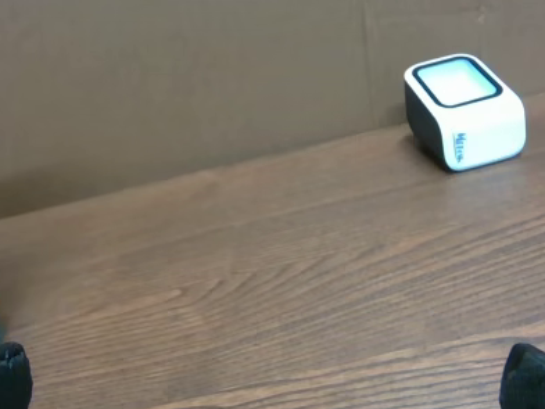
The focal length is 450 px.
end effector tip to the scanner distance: 43.8 centimetres.
